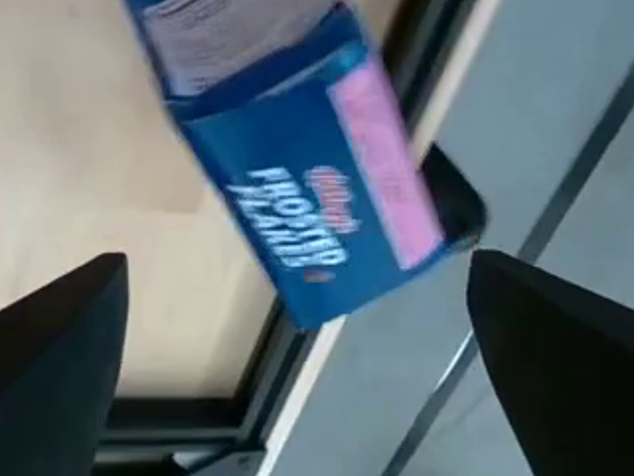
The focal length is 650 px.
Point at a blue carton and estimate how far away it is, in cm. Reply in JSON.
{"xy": [287, 162], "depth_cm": 12.0}
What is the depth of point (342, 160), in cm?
12.3
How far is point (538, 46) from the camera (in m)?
1.255
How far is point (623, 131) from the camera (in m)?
1.446
